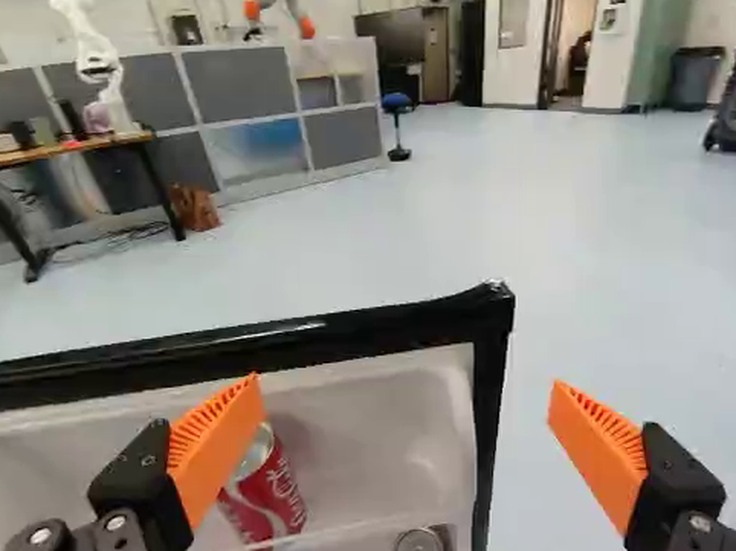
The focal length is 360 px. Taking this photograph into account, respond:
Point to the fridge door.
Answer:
(489, 429)

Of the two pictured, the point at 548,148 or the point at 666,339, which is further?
the point at 548,148

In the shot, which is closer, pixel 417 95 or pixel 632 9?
pixel 632 9

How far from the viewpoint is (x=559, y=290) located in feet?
5.551

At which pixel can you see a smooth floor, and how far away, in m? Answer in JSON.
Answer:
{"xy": [639, 292], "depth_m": 1.592}

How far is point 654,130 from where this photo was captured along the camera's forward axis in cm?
462.7

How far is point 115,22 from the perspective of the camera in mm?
6693

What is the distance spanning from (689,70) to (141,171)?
7.654 m

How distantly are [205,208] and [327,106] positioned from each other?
5.250ft

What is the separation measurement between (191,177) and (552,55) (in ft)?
21.749

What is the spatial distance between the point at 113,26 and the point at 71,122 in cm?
549.4

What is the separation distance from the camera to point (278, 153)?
363.4cm

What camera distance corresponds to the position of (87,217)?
306.3 cm

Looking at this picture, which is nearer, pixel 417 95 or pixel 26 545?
pixel 26 545

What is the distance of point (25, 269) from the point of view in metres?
2.724

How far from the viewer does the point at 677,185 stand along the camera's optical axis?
2751 millimetres

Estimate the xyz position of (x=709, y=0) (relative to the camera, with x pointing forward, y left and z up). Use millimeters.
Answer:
(5265, -5301, 4313)

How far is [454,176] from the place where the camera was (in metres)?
3.596

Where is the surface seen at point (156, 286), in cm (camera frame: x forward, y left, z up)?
(227.0, 121.7, -7.2)
